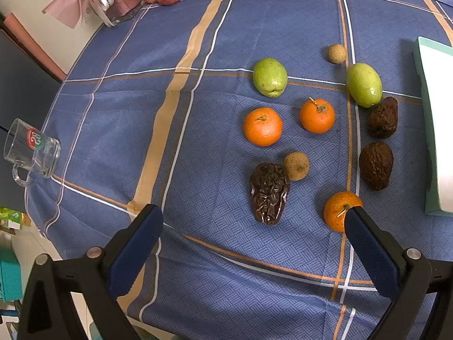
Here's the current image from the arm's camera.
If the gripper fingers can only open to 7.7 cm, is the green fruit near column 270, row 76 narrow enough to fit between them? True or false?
True.
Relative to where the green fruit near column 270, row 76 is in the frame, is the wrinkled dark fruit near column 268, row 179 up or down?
Down.
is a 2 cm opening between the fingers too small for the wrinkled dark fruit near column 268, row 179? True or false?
True.
